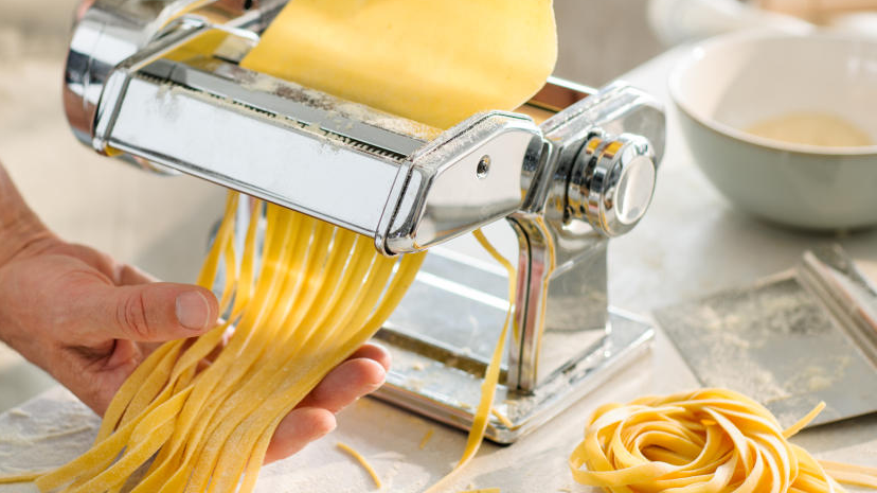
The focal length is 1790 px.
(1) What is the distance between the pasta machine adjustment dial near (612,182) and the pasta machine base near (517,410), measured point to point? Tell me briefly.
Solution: About 10.4 cm apart.
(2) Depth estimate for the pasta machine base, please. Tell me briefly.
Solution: I'd say 70.9 cm.
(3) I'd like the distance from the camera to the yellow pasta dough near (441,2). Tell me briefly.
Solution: Depth: 69.7 cm.
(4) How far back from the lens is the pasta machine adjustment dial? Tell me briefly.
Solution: I'd say 67.0 cm.
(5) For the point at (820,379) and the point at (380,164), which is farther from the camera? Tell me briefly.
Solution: The farther one is the point at (820,379).
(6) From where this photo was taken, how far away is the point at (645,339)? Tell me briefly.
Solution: The depth is 75.8 cm.
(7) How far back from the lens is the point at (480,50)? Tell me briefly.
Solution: 67.7 cm or so.
